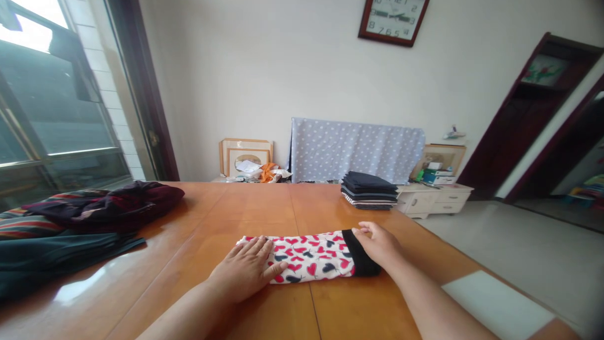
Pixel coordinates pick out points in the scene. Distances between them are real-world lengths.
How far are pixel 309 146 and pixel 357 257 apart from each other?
117.5cm

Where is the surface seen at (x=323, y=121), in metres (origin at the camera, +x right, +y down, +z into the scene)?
(0.182, -0.539, 1.335)

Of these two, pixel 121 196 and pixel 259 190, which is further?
pixel 259 190

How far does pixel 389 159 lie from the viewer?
5.316 ft

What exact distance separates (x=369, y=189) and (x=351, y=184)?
7.5 cm

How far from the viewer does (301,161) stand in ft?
4.680

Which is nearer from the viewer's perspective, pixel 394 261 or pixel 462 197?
pixel 394 261

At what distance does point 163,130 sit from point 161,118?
0.107m

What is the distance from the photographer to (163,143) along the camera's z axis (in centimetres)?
123.2

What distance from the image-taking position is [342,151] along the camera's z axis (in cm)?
146.7

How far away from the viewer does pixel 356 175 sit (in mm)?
680

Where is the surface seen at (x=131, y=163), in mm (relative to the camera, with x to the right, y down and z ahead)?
(-1420, -71, 1318)

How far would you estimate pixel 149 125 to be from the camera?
1.115 m

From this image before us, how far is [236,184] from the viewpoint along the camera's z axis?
874mm

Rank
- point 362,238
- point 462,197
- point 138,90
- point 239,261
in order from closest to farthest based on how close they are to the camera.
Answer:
point 239,261 → point 362,238 → point 138,90 → point 462,197

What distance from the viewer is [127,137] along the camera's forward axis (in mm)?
1225

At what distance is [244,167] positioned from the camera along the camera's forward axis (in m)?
1.516

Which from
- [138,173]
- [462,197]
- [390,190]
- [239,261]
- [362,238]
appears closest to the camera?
[239,261]

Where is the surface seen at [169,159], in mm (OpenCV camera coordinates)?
(-1104, -115, 1319)

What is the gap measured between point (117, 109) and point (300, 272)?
173.1 centimetres

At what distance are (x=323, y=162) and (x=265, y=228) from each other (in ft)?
3.576

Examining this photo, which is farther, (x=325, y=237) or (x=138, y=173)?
(x=138, y=173)

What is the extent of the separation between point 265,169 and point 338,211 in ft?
3.086
